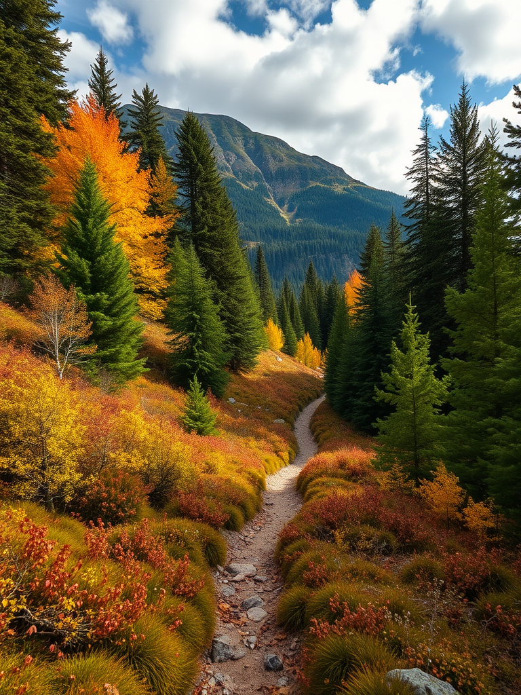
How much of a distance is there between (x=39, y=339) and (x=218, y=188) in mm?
23276

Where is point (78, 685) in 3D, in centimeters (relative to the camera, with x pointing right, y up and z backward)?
(-184, -341, -290)

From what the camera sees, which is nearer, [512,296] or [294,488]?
[512,296]

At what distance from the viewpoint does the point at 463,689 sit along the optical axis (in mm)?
3430

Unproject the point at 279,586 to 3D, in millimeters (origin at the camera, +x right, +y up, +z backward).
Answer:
(479, -5907, -7094)

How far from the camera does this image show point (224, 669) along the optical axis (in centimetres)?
480

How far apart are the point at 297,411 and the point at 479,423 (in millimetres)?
25942

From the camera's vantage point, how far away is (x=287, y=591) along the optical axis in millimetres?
6102

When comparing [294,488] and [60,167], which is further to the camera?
[60,167]

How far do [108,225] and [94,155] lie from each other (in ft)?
28.8

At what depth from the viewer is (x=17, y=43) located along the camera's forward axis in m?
17.5

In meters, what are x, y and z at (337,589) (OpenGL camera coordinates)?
(1.42, -4.47, -5.29)

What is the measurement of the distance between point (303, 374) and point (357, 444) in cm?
3248

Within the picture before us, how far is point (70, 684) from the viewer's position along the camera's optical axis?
2.85 m

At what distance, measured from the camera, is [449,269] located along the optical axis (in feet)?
62.3

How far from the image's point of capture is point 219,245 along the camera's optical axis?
2895 centimetres

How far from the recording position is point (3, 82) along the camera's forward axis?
52.2ft

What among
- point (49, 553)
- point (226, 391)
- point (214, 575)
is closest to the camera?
point (49, 553)

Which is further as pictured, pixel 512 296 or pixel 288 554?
pixel 512 296

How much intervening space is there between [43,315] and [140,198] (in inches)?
565

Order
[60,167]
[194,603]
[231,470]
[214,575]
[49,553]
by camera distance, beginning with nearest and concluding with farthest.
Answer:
1. [49,553]
2. [194,603]
3. [214,575]
4. [231,470]
5. [60,167]

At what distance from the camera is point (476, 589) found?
5379 mm

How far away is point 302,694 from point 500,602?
356 cm
